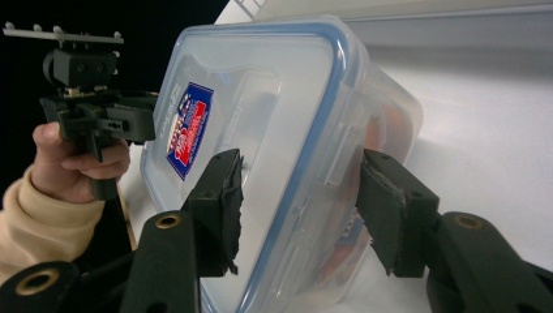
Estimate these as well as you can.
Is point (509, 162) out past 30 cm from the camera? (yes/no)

No

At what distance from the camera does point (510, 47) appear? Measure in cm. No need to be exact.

14 cm.

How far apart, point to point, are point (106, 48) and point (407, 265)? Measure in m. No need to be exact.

Approximately 0.33 m.

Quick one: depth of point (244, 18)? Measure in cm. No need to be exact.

Roughly 38 cm from the viewpoint.

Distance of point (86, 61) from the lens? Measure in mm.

Its depth is about 266 mm.

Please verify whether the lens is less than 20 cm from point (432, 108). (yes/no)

Yes

